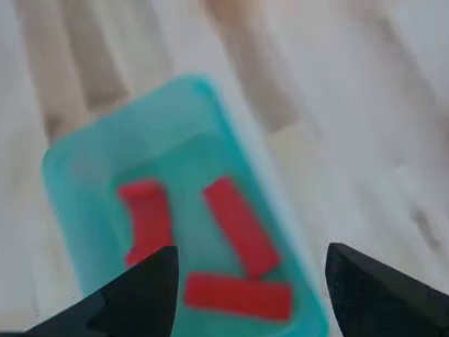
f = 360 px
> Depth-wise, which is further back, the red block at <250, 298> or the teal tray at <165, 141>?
the teal tray
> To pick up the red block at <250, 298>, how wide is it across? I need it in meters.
approx. 0.022 meters
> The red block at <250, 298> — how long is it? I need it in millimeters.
approx. 74 millimeters
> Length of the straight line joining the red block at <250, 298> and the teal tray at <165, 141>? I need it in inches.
approx. 5.5 inches
